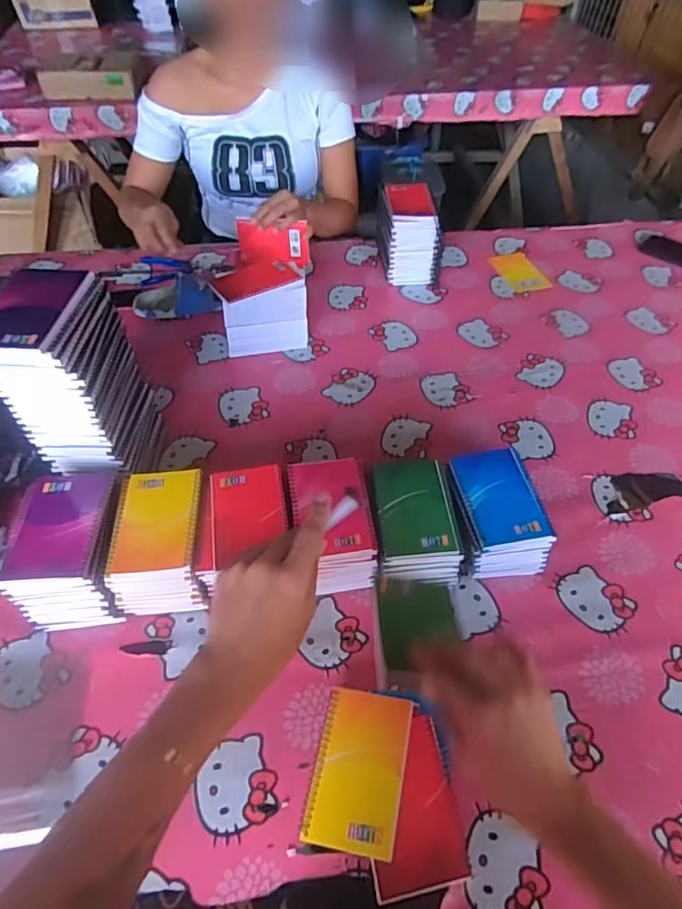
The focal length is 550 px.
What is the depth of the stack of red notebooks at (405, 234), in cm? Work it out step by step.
Edge pixels: (407, 182), (410, 286)
Real span: about 20.1 cm
Span in pixels = sqrt((410 - 407)^2 + (286 - 182)^2) = 104 px
Depth = focal length * real span / span in pixels = 550 * 20.1 / 104 = 106.3 cm
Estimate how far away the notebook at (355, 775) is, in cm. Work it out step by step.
Edge pixels: (378, 692), (345, 854)
Real span: about 15.3 cm
Span in pixels = sqrt((378 - 345)^2 + (854 - 692)^2) = 165 px
Depth = focal length * real span / span in pixels = 550 * 15.3 / 165 = 51.0 cm
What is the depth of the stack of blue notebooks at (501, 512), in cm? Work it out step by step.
Edge pixels: (491, 450), (519, 576)
Real span: about 15.9 cm
Span in pixels = sqrt((519 - 491)^2 + (576 - 450)^2) = 129 px
Depth = focal length * real span / span in pixels = 550 * 15.9 / 129 = 67.8 cm
